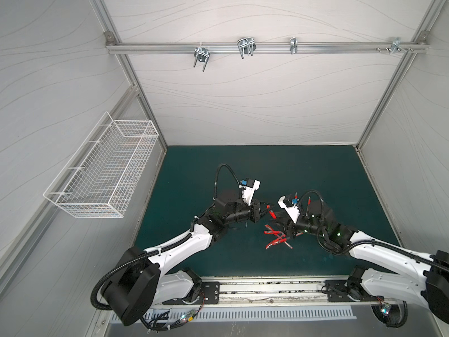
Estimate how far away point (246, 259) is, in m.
0.855
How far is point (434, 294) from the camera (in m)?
0.425
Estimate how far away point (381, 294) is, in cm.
60.2
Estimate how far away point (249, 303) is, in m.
0.734
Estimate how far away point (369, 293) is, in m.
0.634
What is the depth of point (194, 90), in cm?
99.0
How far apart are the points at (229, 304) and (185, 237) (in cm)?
37.9
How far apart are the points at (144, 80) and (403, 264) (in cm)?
115.4
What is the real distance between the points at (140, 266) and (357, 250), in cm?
54.2
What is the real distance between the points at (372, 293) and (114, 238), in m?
0.940
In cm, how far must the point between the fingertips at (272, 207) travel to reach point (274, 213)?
2.3
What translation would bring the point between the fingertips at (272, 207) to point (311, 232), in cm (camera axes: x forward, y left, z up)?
-9.8, -11.7, -6.0
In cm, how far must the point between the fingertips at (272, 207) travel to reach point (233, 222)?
16.6
